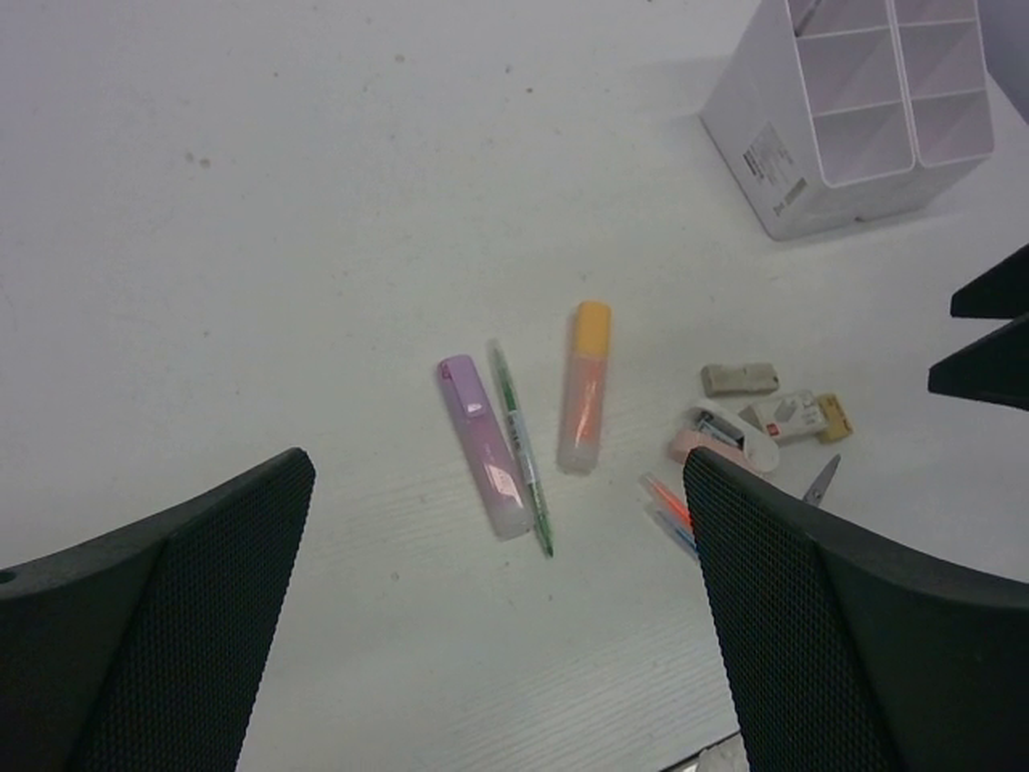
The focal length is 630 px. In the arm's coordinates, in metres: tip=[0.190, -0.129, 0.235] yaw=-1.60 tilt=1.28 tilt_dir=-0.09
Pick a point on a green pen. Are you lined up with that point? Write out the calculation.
Green pen: at (516, 425)
Going straight down, the gripper lands at: (431, 602)
Gap right in the picture ~ 0.047 m
Gap up in the picture ~ 0.106 m
Picture right, in the arm's axes = (cos(yaw), sin(yaw)) = (cos(-1.60), sin(-1.60)) = (-0.029, -1.000)
Picture up, in the arm's axes = (-sin(yaw), cos(yaw)) = (1.000, -0.029)
Move = gap right * picture right + gap up * picture up = 0.047 * (-0.029, -1.000) + 0.106 * (1.000, -0.029) = (0.105, -0.050) m
Target = tip + move = (0.190, -0.129) + (0.105, -0.050) = (0.295, -0.179) m
Length of the move = sqrt(0.105**2 + (-0.050)**2) = 0.116 m
Lined up (within 0.02 m)? 0.116 >= 0.02, so no
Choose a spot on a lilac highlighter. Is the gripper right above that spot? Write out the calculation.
Lilac highlighter: at (491, 462)
Going straight down, the gripper lands at: (431, 602)
Gap right in the picture ~ 0.031 m
Gap up in the picture ~ 0.080 m
Picture right, in the arm's axes = (cos(yaw), sin(yaw)) = (cos(-1.60), sin(-1.60)) = (-0.029, -1.000)
Picture up, in the arm's axes = (-sin(yaw), cos(yaw)) = (1.000, -0.029)
Move = gap right * picture right + gap up * picture up = 0.031 * (-0.029, -1.000) + 0.080 * (1.000, -0.029) = (0.079, -0.033) m
Target = tip + move = (0.190, -0.129) + (0.079, -0.033) = (0.269, -0.162) m
Length of the move = sqrt(0.079**2 + (-0.033)**2) = 0.086 m
Lined up (within 0.02 m)? 0.086 >= 0.02, so no
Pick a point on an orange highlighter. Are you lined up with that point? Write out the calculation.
Orange highlighter: at (587, 365)
Going straight down, the gripper lands at: (431, 602)
Gap right in the picture ~ 0.093 m
Gap up in the picture ~ 0.149 m
Picture right, in the arm's axes = (cos(yaw), sin(yaw)) = (cos(-1.60), sin(-1.60)) = (-0.029, -1.000)
Picture up, in the arm's axes = (-sin(yaw), cos(yaw)) = (1.000, -0.029)
Move = gap right * picture right + gap up * picture up = 0.093 * (-0.029, -1.000) + 0.149 * (1.000, -0.029) = (0.146, -0.097) m
Target = tip + move = (0.190, -0.129) + (0.146, -0.097) = (0.336, -0.226) m
Length of the move = sqrt(0.146**2 + (-0.097)**2) = 0.175 m
Lined up (within 0.02 m)? 0.175 >= 0.02, so no
